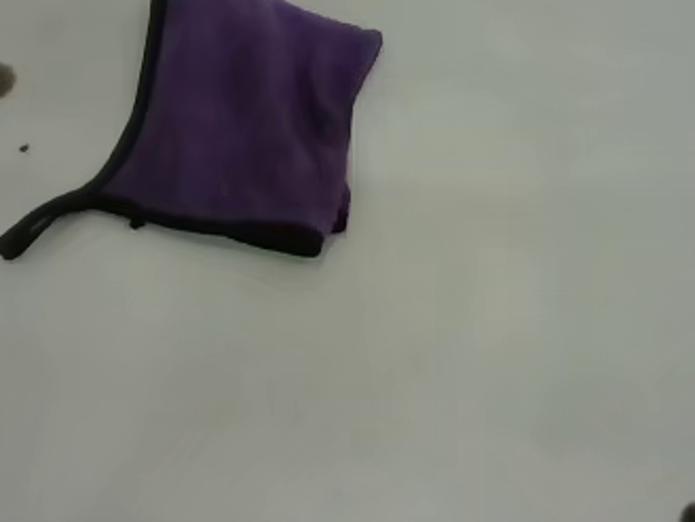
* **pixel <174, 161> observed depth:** 55.9 cm
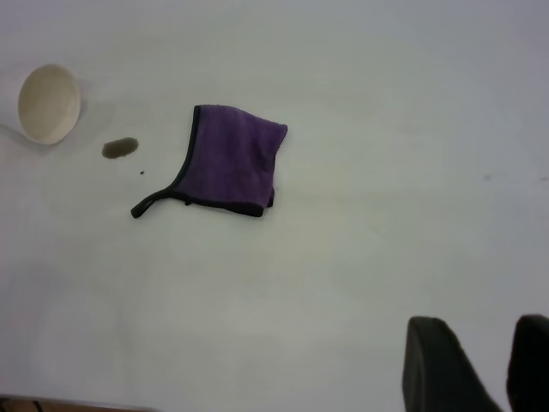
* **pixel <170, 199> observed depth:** 55.6 cm
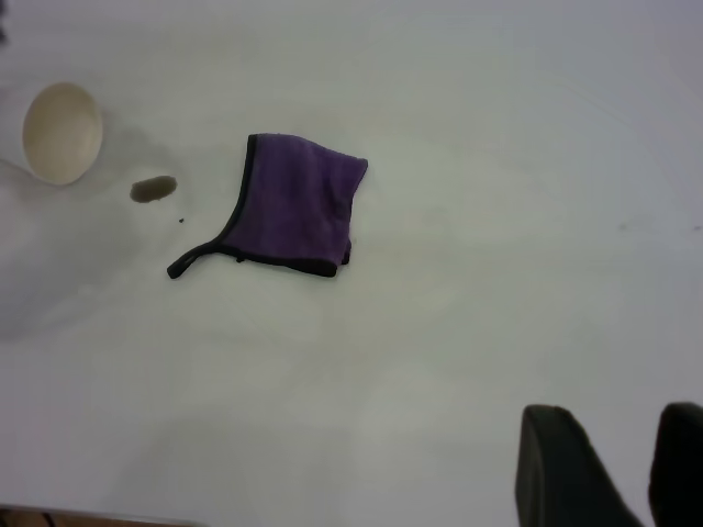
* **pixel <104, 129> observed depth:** 63.4 cm
